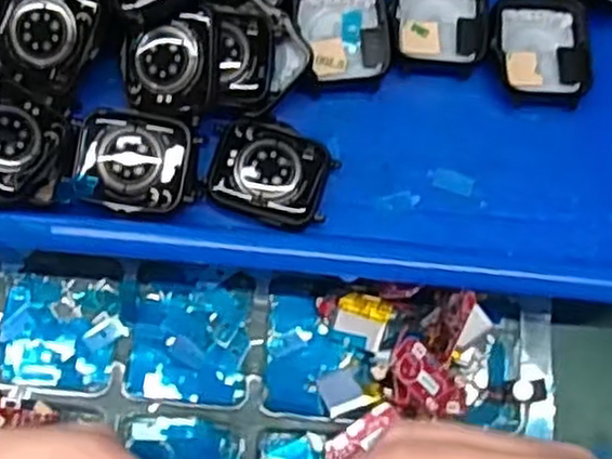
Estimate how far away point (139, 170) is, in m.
0.284
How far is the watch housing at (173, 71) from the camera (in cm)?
29.1
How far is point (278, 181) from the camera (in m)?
0.294
